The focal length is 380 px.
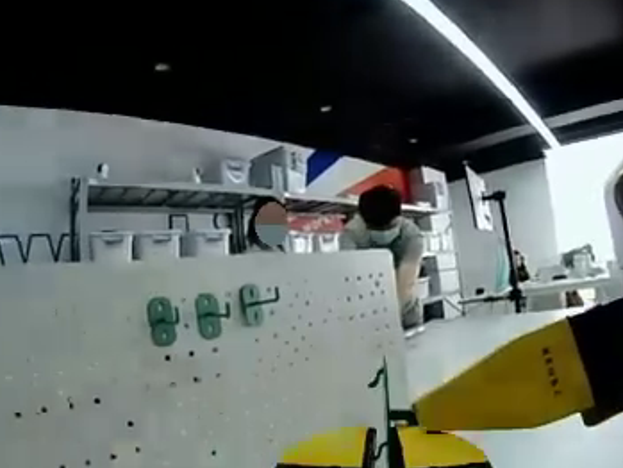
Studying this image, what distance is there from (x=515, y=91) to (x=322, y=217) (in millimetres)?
2268

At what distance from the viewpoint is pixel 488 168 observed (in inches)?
210.26

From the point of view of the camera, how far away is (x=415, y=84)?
10.992ft

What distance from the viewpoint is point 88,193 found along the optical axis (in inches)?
84.06

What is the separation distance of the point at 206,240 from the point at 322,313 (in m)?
2.185

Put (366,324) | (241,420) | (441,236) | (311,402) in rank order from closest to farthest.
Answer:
(241,420) → (311,402) → (366,324) → (441,236)

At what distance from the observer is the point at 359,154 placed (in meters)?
4.639

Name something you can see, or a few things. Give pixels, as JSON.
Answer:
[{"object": "green hook", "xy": [386, 395]}, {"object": "white pegboard", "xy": [66, 420]}]

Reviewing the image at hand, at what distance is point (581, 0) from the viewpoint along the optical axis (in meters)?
1.979

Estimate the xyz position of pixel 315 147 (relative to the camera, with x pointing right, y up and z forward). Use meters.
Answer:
(0.024, 0.978, 4.223)

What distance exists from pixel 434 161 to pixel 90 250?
15.241 feet

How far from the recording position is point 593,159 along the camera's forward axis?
4.267 m

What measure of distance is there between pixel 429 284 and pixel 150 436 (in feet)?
14.192

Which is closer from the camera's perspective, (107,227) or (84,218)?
(84,218)

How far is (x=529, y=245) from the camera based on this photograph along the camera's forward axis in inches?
188.18

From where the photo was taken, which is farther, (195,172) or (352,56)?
(352,56)

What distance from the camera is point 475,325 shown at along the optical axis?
5.644ft

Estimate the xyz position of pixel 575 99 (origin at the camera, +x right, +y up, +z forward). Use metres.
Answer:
(3.097, 1.699, 3.532)
